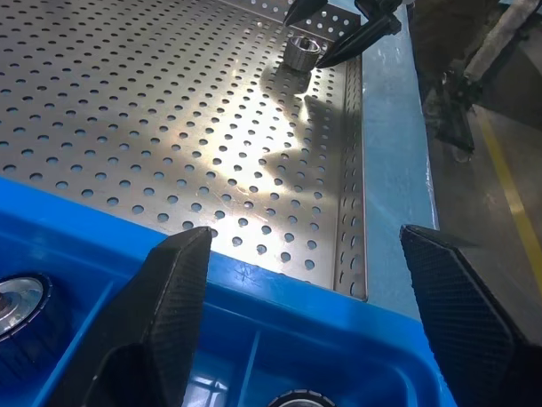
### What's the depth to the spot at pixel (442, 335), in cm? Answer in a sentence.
The distance between the lens and the spot at pixel (442, 335) is 8.0 cm.

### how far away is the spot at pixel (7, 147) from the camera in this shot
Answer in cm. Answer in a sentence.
The spot at pixel (7, 147) lies at roughly 20.3 cm from the camera.

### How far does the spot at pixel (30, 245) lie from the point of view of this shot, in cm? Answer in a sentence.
Along the camera's viewing axis, the spot at pixel (30, 245) is 12.1 cm out.

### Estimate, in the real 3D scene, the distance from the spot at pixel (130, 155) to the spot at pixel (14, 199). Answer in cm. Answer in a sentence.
Measured in 3D, the distance from the spot at pixel (130, 155) to the spot at pixel (14, 199) is 11.0 cm.

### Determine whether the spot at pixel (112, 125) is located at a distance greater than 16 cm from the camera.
Yes.

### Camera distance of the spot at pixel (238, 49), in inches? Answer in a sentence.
Relative to the camera, the spot at pixel (238, 49) sits at a depth of 14.3 in.

